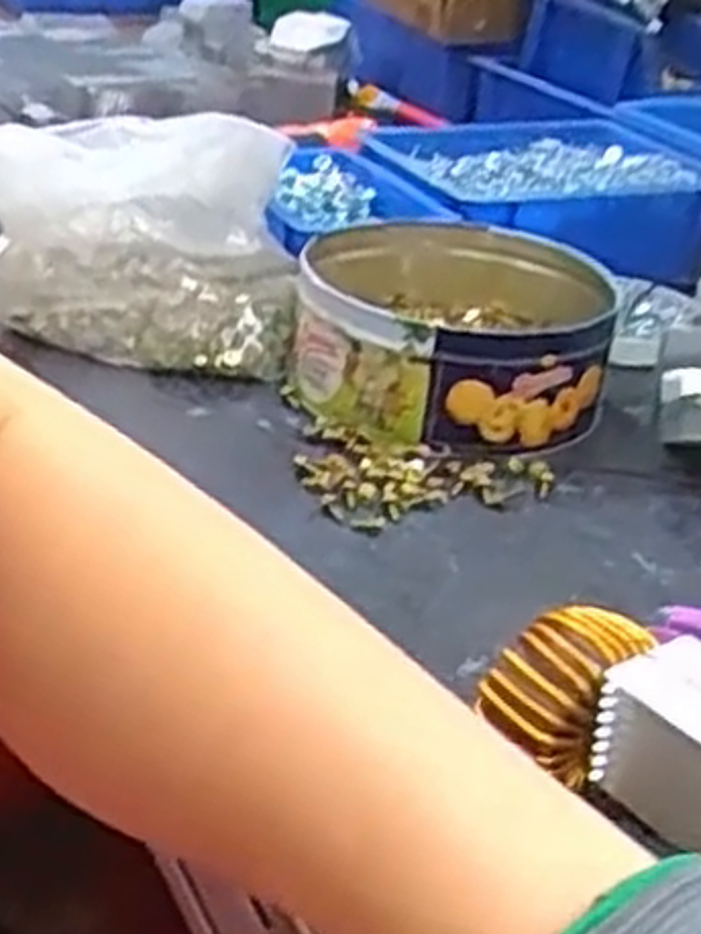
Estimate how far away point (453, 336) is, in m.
0.617
